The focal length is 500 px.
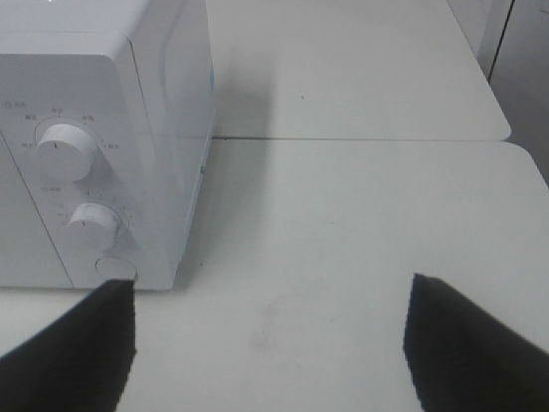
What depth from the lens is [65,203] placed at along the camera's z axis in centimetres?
38.2

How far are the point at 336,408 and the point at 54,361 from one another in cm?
35.8

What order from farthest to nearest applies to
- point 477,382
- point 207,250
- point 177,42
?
point 207,250
point 177,42
point 477,382

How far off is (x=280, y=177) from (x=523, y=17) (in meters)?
0.447

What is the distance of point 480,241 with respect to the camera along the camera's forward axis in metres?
0.525

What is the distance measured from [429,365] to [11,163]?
34.0 centimetres

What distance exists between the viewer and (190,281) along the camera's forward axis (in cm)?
48.8

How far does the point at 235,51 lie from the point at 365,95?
0.765 feet

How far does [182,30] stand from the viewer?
1.526 ft

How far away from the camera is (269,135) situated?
2.120 feet

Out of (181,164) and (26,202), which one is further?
(181,164)

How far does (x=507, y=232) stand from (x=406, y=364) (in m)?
0.202

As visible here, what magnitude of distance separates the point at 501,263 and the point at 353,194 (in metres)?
0.167

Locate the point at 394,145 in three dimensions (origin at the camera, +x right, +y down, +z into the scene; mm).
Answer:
(153, -77, 635)

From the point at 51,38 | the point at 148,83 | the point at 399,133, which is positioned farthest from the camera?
the point at 399,133

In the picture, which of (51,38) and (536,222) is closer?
(51,38)

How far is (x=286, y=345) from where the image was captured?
0.440 m

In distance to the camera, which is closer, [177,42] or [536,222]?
[177,42]

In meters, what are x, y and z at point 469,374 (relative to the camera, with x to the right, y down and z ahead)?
(0.035, 0.030, 0.091)

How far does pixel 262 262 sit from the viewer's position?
504 mm

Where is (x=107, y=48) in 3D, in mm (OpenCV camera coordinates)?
(-102, -97, 301)

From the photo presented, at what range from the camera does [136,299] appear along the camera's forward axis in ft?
1.556

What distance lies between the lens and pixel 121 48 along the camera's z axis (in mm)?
311
